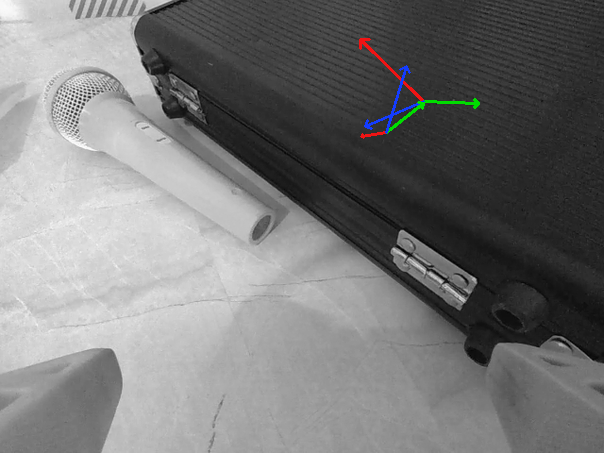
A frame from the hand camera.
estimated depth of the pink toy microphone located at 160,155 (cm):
20.2
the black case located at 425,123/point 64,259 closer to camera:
black case located at 425,123
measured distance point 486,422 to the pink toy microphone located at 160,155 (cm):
19.4
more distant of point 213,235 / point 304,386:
point 213,235
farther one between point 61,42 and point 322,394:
point 61,42
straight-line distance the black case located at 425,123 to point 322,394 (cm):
11.3
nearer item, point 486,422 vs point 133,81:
point 486,422
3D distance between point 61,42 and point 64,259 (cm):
28.4
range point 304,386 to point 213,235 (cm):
9.4
